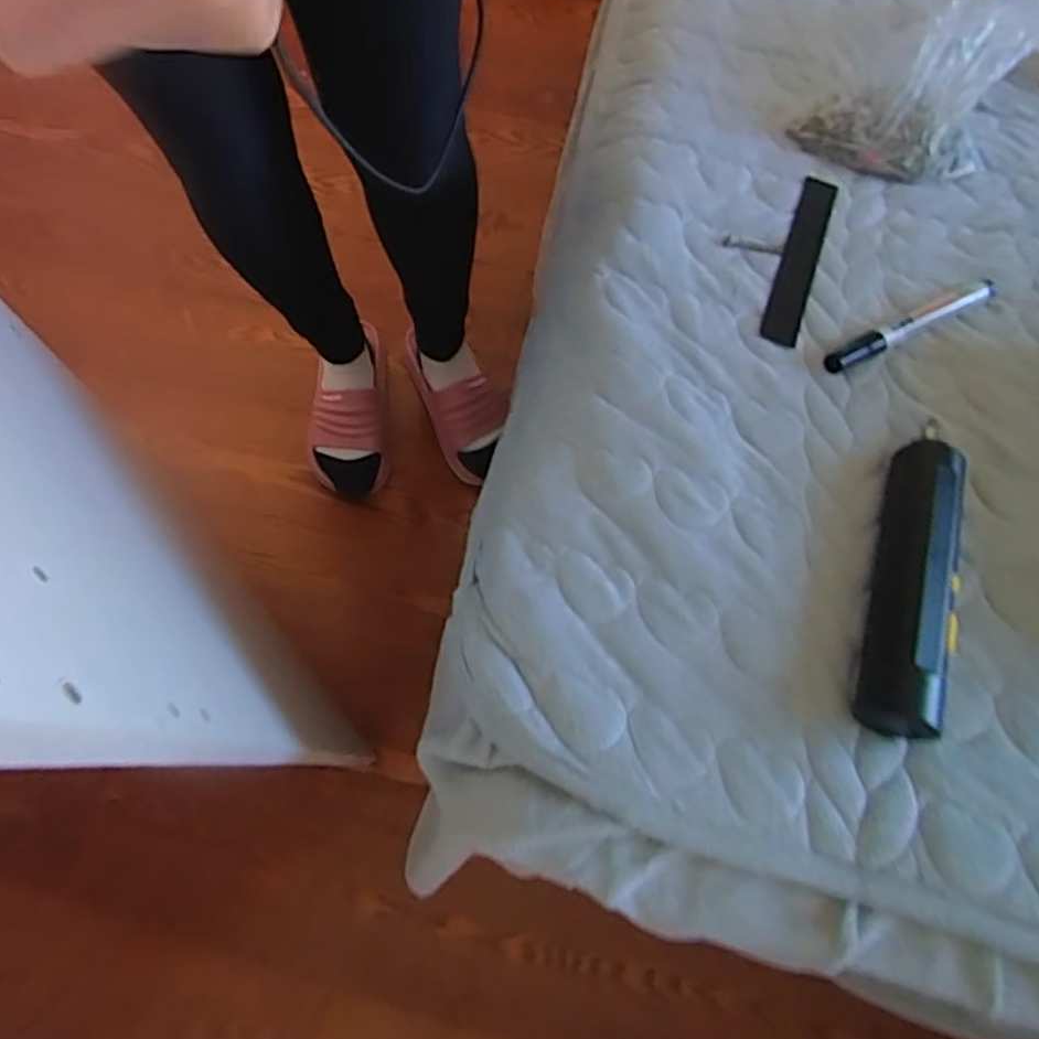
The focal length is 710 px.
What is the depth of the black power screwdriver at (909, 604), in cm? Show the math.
Opposite edges: (933, 433), (893, 738)
Physical size across the view ≈ 16.0 cm
Size in the image = √((933 − 893)² + (738 − 433)²) = 308 px
Distance = focal length × physical size / size in the image = 710 × 16.0 / 308 = 36.9 cm
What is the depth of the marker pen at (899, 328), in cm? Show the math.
Opposite edges: (824, 368), (993, 284)
Physical size across the view ≈ 11.9 cm
Size in the image = √((993 − 824)² + (368 − 284)²) = 189 px
Distance = focal length × physical size / size in the image = 710 × 11.9 / 189 = 44.7 cm
